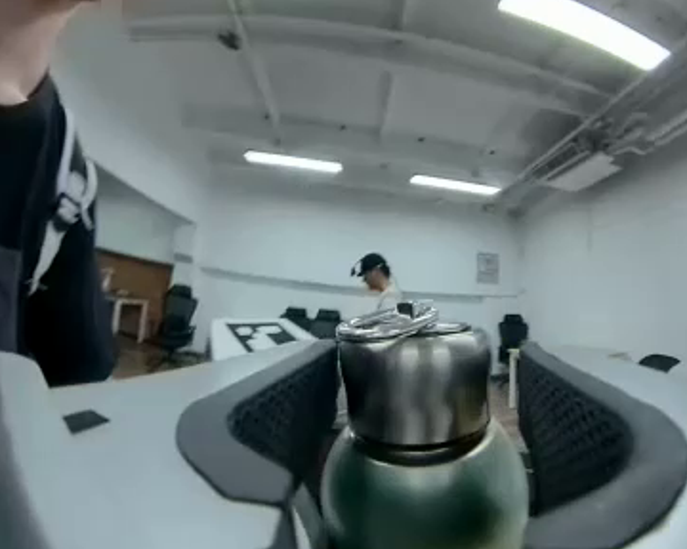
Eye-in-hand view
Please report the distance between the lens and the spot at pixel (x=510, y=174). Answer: 345.1 cm.
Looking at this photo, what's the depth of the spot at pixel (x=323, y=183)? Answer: 491.6 cm.
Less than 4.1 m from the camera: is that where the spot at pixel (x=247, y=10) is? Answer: Yes.
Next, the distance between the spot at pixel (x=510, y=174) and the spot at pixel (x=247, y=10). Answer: 381.1 cm.
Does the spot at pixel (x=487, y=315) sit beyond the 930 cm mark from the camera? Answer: No.
